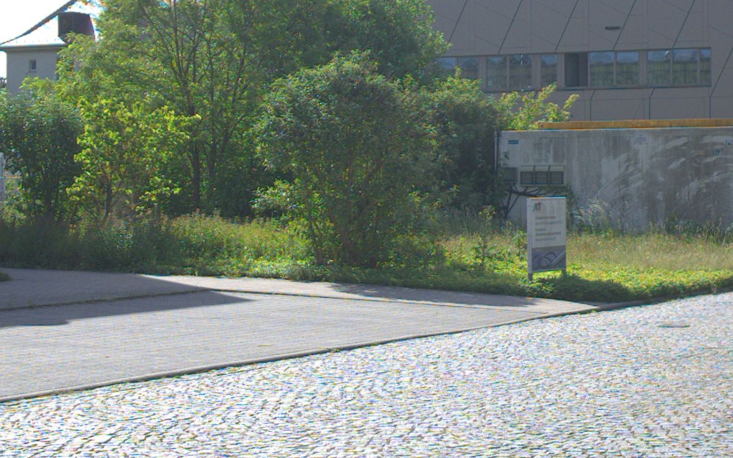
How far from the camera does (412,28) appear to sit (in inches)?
1815

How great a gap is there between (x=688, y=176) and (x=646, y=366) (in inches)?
963

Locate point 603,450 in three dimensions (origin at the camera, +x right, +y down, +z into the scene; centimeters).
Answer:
(128, 119, 1082)

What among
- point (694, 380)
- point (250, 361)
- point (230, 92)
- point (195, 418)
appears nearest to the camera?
point (195, 418)

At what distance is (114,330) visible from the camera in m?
19.3

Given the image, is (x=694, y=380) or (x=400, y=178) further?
(x=400, y=178)

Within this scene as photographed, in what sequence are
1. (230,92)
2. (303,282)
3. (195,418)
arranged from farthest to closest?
(230,92)
(303,282)
(195,418)

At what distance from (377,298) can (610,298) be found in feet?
10.5

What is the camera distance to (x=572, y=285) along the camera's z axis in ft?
83.7

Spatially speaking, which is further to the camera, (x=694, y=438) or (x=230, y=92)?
(x=230, y=92)

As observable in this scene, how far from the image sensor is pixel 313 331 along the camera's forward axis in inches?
778

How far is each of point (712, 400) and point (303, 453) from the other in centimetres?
386

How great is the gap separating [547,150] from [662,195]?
2.68 meters

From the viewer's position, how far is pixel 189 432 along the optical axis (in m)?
11.7

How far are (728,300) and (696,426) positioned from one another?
14336 millimetres

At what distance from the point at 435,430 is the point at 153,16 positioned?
32.7 meters

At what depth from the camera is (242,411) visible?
12.8 metres

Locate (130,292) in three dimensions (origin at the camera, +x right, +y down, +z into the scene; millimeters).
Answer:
(-2782, 749, 23612)

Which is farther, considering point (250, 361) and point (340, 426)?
point (250, 361)

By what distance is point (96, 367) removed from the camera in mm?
15804

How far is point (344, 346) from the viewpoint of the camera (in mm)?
18026

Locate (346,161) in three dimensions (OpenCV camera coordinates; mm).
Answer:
(-286, -936, 27664)

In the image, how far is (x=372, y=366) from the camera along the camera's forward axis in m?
16.2
